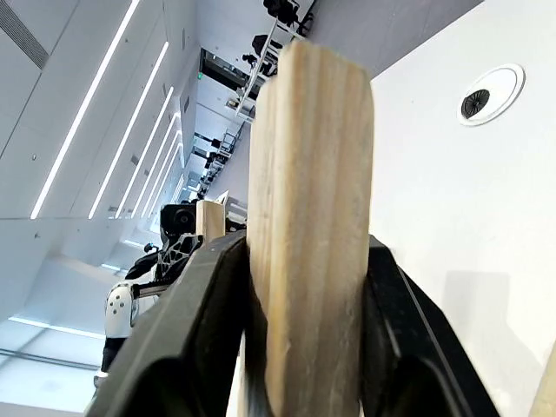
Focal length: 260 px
<question>distance from camera to point [513, 360] in meters? Reply in plain English.</question>
<answer>0.151 m, roughly.</answer>
<question>What is the distance between the camera and point [488, 120] in meters? Reply in plain English.</question>
<answer>Close to 0.226 m.</answer>
<question>what is distance between point [377, 260] and point [419, 206]
Report lengths in meters. Reply in plain English.</question>
<answer>~0.221 m</answer>
<question>camera to point [125, 314] distance pls
Report lengths in meters. Reply in plain English.</question>
<answer>Point [125, 314] sits about 0.277 m away.</answer>
